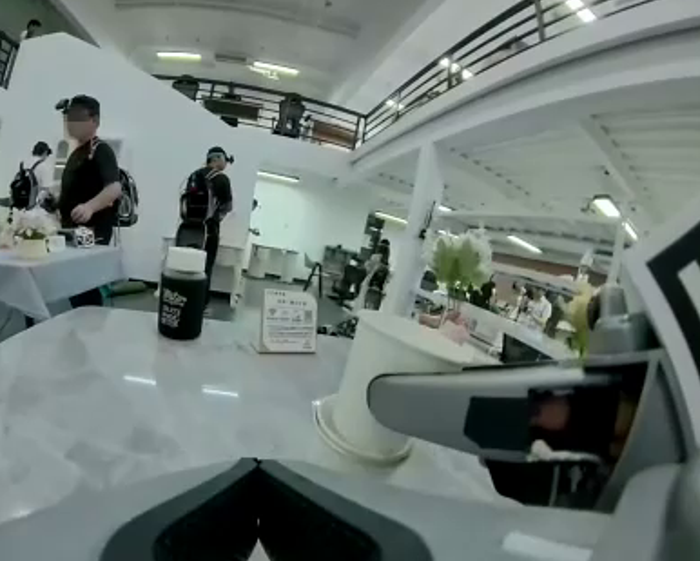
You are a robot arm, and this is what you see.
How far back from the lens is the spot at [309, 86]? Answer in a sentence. The distance from the camera to the spot at [309, 86] is 5.38 m.
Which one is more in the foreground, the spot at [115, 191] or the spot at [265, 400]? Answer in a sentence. Comparing the spot at [115, 191] with the spot at [265, 400], the nearer to the camera is the spot at [265, 400].
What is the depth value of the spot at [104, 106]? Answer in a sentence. The spot at [104, 106] has a depth from the camera of 2.20 m.
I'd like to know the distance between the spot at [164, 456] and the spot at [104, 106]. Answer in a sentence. The spot at [104, 106] lies at a distance from the spot at [164, 456] of about 4.06 m.
